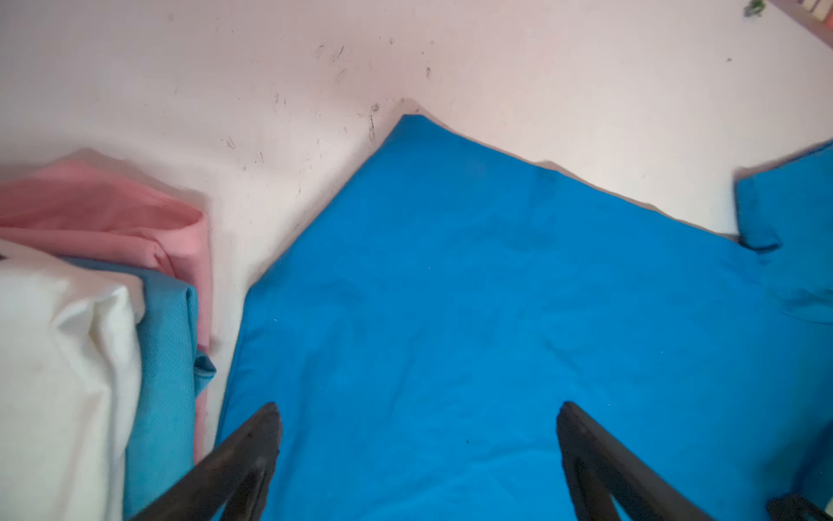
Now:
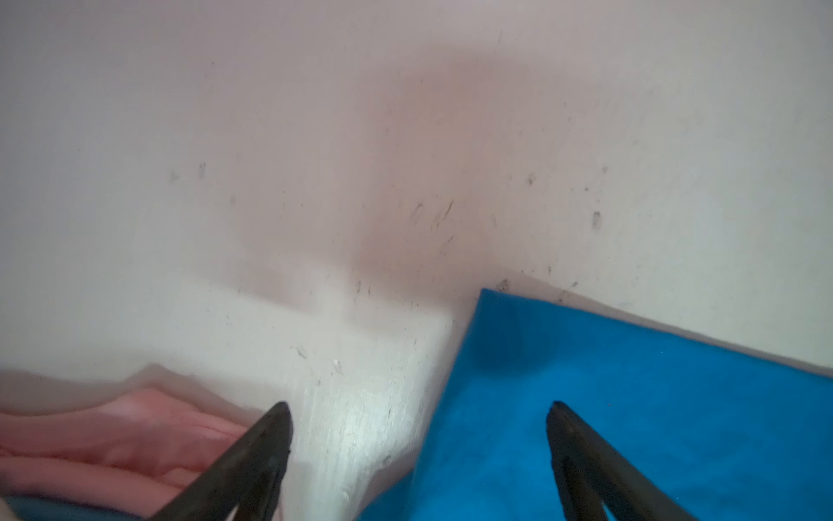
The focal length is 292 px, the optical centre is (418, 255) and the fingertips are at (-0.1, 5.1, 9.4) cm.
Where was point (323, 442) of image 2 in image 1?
[247, 215]
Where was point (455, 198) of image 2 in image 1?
[345, 45]
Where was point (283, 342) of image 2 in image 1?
[214, 135]
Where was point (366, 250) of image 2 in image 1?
[282, 72]
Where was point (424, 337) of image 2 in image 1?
[324, 139]
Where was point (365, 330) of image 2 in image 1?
[281, 130]
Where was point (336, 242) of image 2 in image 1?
[260, 64]
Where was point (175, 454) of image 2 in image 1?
[113, 216]
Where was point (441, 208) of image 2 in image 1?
[335, 50]
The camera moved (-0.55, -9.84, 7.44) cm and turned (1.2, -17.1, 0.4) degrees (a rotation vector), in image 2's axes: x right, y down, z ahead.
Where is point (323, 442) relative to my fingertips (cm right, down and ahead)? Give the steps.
In image 1: (247, 215)
Lens distortion: small
Corrected for the turn = (247, 215) rotated by (-1.2, 17.1, -0.4) degrees = (349, 226)
Disparity in y = 226 - 442 = -216 px
Pixels from centre = 226 - 255 = -29 px
Depth = (focal length * move down - pixels from centre * move ahead) / disparity = (292 * (-9.84) - (-29) * 7.44) / (-216) = (-2873.28 - (-215.76)) / (-216) = -2657.52 / (-216) = 12.3 cm
Right of the camera: about -4.0 cm
Down from the camera: about 7.4 cm
Offset = (right, down, depth) - fingertips = (-4.0, 7.4, 12.3) - (-0.1, 5.1, 9.4) = (-3.9, 2.3, 2.9) cm
Between the fingers? no
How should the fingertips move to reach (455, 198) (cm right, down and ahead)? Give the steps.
In image 1: (345, 45)
Lens distortion: small, but non-square pixels can throw off triangulation
Depth: about 11.7 cm
Right of the camera: about 1.5 cm
Down from the camera: about -2.1 cm
Offset = (right, down, depth) - fingertips = (1.5, -2.1, 11.7) - (-0.1, 5.1, 9.4) = (1.6, -7.2, 2.3) cm
Between the fingers? no
